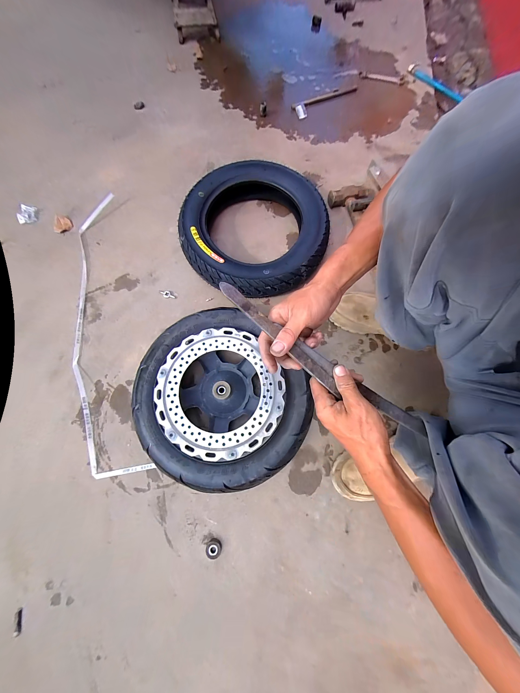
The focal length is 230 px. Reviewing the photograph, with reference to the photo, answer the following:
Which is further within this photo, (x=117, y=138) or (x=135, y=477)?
(x=117, y=138)

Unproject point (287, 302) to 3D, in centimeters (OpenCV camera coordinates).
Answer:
(3.8, -6.2, 32.1)

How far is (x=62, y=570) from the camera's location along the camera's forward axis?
18.37 inches

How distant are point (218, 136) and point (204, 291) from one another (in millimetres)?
563

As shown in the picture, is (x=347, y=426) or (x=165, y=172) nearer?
(x=347, y=426)

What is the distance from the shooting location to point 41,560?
47.2 centimetres

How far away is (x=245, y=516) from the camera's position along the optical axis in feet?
1.603

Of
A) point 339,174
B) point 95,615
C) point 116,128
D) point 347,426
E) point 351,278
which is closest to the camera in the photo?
point 347,426

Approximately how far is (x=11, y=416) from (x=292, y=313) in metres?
0.738

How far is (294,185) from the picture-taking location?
0.623m

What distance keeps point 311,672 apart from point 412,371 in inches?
24.95

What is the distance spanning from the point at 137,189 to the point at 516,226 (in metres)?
0.886

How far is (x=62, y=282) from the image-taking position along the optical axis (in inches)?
25.14

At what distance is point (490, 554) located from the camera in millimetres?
152

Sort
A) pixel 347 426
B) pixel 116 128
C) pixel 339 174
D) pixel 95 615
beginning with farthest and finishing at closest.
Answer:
pixel 116 128 → pixel 339 174 → pixel 95 615 → pixel 347 426

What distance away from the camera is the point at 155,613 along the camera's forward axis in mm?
453

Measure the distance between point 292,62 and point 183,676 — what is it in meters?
1.720

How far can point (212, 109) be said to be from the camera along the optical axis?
2.680 feet

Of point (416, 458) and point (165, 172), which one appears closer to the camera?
point (416, 458)

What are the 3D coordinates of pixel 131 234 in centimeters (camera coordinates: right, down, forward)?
(-37.8, -32.9, 67.6)

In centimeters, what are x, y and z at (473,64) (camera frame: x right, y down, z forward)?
(76.0, -100.0, 81.7)

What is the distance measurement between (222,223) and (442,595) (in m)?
0.818

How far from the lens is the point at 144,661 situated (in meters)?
0.435
